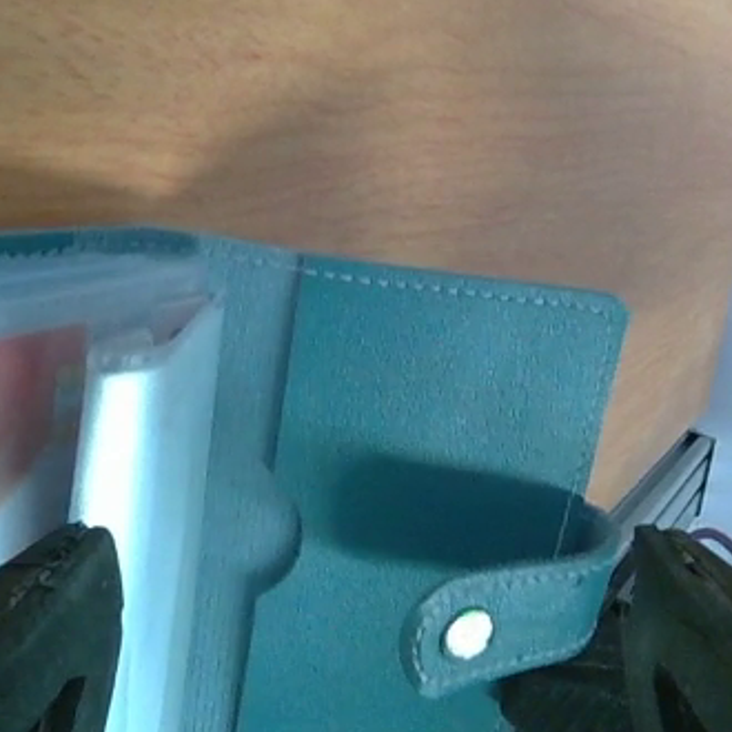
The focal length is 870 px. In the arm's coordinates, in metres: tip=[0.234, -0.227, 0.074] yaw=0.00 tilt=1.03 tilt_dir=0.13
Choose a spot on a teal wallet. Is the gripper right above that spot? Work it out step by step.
Teal wallet: at (409, 418)
Spot straight below the gripper: (140, 479)
Error right in the picture ≈ 0.049 m
Error up in the picture ≈ -0.011 m (measured in the arm's xy plane; from this camera angle, the point appears above the landing spot)
Picture right, in the arm's axes = (cos(yaw), sin(yaw)) = (cos(0.00), sin(0.00)) = (1.000, 0.000)
Picture up, in the arm's axes = (-sin(yaw), cos(yaw)) = (0.000, 1.000)
Move = error right * picture right + error up * picture up = 0.049 * (1.000, 0.000) + (-0.011) * (0.000, 1.000) = (0.049, -0.011) m
New position = tip + move = (0.234, -0.227) + (0.049, -0.011) = (0.283, -0.238) m
Distance to move = sqrt(0.049^2 + (-0.011)^2) = 0.050 m
Lined up (within 0.02 m)? 0.050 >= 0.02, so no
